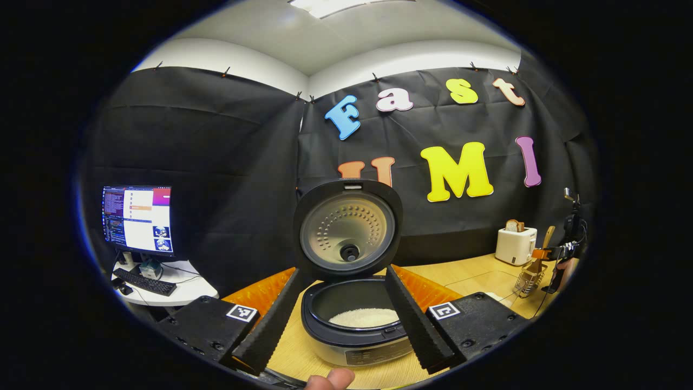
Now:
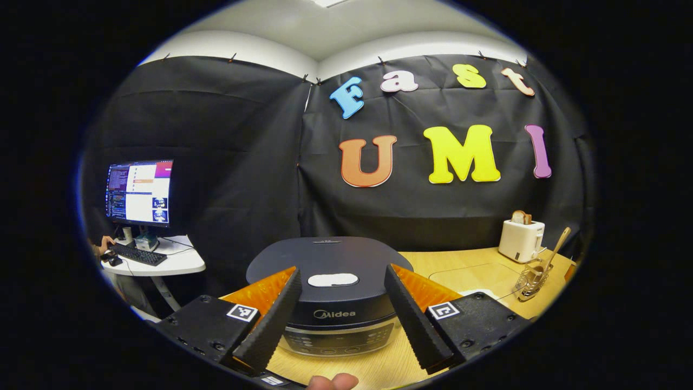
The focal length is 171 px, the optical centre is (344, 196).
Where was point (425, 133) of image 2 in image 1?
[422, 154]
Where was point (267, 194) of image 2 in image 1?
[268, 218]
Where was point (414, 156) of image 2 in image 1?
[413, 177]
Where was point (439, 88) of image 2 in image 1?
[433, 105]
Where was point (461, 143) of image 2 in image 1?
[456, 161]
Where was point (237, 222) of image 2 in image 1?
[240, 247]
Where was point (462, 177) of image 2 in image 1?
[458, 194]
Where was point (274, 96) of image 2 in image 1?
[268, 116]
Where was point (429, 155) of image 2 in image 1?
[426, 175]
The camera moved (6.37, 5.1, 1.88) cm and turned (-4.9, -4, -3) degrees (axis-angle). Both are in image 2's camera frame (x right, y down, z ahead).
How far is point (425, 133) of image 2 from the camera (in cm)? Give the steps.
Match in image 1: (422, 154)
Lens distortion: too large to triangulate
Estimated depth ~ 64.0 cm
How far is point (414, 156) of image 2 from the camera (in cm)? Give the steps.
Match in image 1: (413, 177)
Lens distortion: too large to triangulate
Estimated depth ~ 67.7 cm
